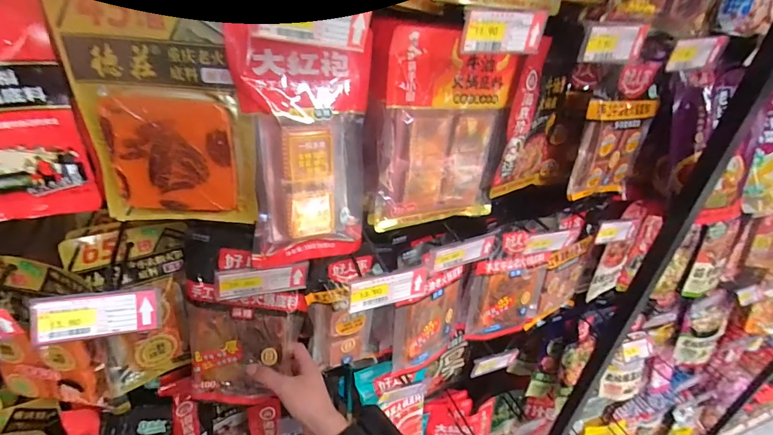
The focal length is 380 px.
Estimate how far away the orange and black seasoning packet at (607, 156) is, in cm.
65.1
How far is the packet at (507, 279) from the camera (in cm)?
71.0
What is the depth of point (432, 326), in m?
0.631
